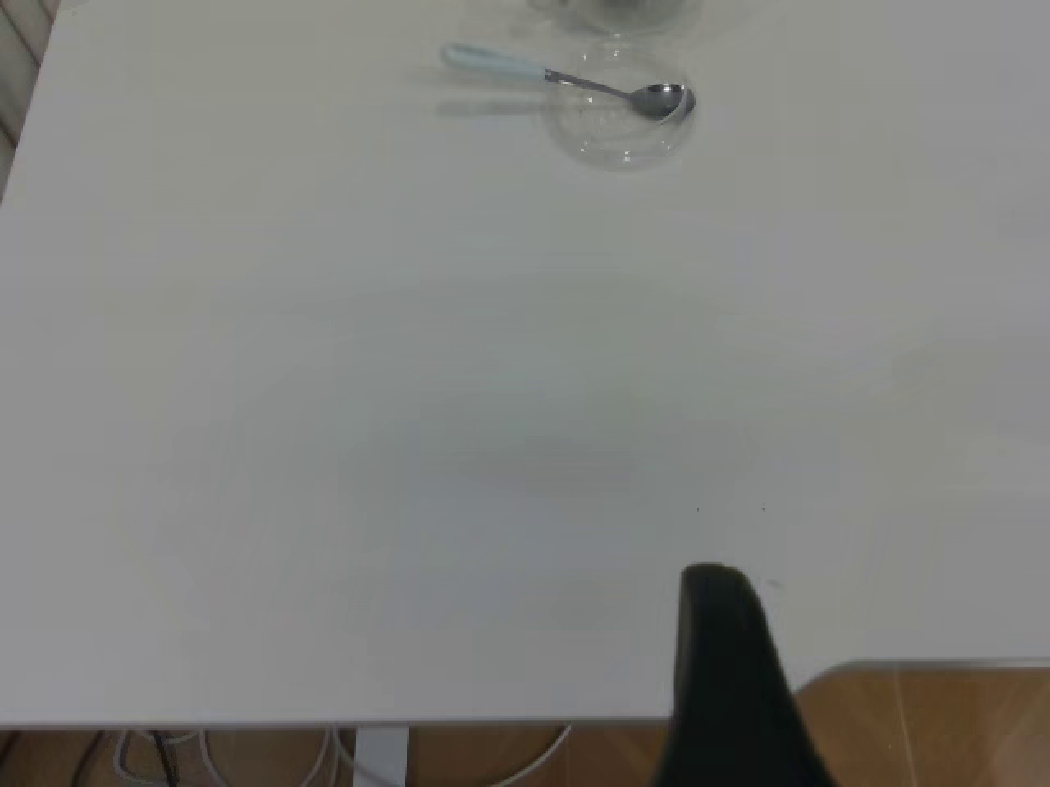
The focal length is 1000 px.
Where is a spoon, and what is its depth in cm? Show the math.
Location: (658, 99)
Edges: (443, 59), (695, 107)
Apparent span = √((695 − 443)² + (107 − 59)²) = 257 px
Physical span ≈ 15.3 cm
Depth = focal length × physical span ÷ apparent span = 1000 × 15.3 ÷ 257 = 59.5 cm
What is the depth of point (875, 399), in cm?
50.7
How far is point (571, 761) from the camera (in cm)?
124.7
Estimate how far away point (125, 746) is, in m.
1.312
